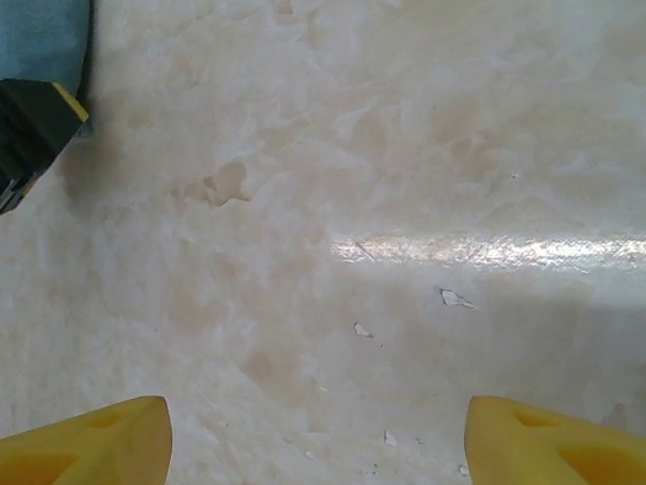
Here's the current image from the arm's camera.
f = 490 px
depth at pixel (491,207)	20.7 cm
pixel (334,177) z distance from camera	25.6 cm
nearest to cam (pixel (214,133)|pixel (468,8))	pixel (468,8)
